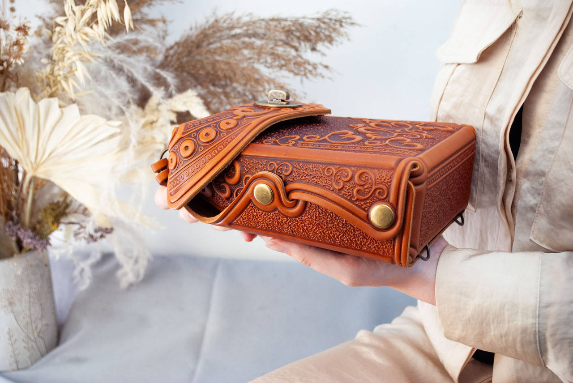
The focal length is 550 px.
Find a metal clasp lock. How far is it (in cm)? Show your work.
Position in the image: (278, 100)
Edges: (256, 101), (302, 104)
Span in pixels = √((302 − 256)² + (104 − 101)²) = 46 px
Actual span ≈ 3.3 cm
Distance from the camera = focal length × actual span ÷ span in pixels = 550 × 3.3 ÷ 46 = 39.5 cm
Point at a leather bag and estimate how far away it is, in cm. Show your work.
Position in the image: (321, 178)
Edges: (156, 162), (468, 189)
Span in pixels = √((468 − 156)² + (189 − 162)²) = 313 px
Actual span ≈ 18.4 cm
Distance from the camera = focal length × actual span ÷ span in pixels = 550 × 18.4 ÷ 313 = 32.3 cm
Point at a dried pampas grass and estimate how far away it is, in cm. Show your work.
Position in the image: (251, 53)
Edges: (161, 67), (356, 24)
Span in pixels = √((356 − 161)² + (67 − 24)²) = 200 px
Actual span ≈ 22.3 cm
Distance from the camera = focal length × actual span ÷ span in pixels = 550 × 22.3 ÷ 200 = 61.3 cm
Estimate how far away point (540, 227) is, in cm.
34.1
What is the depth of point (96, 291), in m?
0.676
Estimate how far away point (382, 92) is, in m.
0.653
